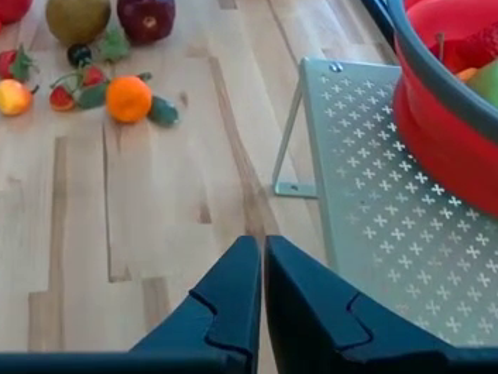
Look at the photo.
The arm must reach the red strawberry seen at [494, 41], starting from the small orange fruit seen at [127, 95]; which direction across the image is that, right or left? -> right
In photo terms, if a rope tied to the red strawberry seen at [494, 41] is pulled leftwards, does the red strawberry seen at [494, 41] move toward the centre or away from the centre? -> toward the centre
